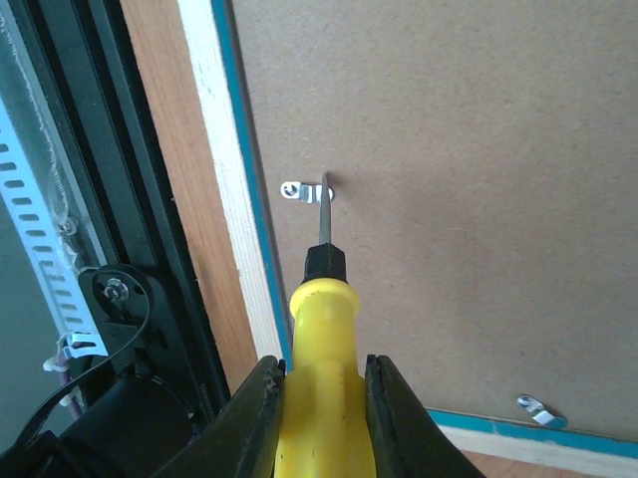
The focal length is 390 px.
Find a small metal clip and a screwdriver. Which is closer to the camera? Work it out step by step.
Small metal clip: pixel (543, 415), depth: about 18.4 cm
Screwdriver: pixel (324, 437), depth: about 7.6 cm
Compare the depths: 7.6 < 18.4
Answer: screwdriver
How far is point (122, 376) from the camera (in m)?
0.264
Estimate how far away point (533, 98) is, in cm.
13.6
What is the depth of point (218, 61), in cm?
16.5
